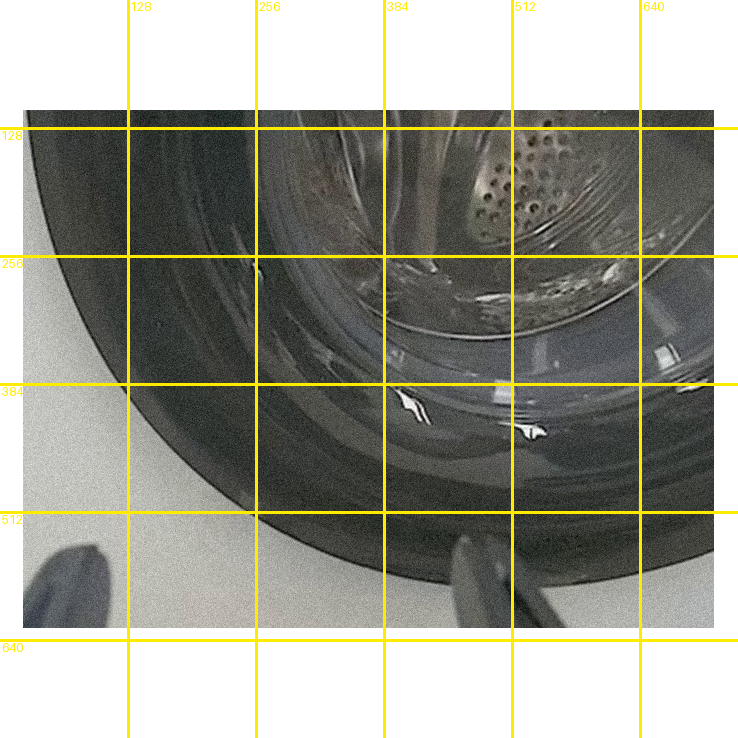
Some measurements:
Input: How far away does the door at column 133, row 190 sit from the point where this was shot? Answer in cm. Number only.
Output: 36.4
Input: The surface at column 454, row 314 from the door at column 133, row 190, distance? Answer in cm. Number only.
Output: 19.8
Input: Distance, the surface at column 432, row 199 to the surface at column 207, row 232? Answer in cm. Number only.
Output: 13.3
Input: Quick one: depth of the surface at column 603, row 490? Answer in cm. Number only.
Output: 47.7
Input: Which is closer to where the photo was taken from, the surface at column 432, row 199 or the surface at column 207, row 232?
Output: surface at column 207, row 232
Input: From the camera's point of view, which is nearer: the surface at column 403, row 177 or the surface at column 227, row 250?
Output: surface at column 227, row 250
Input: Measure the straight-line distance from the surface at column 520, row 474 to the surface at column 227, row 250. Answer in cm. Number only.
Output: 19.6
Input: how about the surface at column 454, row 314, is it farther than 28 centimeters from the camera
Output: Yes.
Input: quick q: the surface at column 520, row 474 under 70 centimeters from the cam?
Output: Yes.
